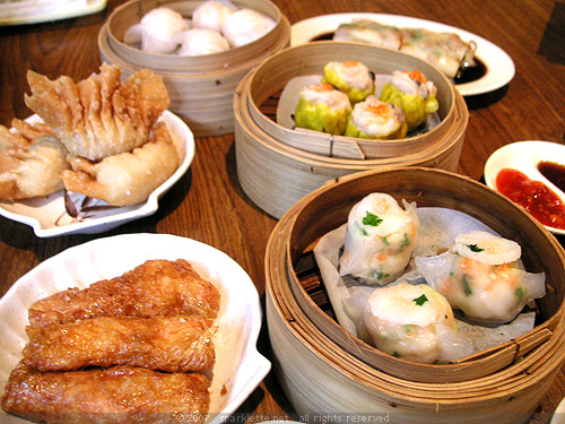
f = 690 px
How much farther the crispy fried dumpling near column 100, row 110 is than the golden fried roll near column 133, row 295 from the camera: 0.06 m.
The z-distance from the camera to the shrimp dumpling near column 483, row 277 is 0.35 m.
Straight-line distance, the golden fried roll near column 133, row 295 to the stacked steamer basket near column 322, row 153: 0.14 m.
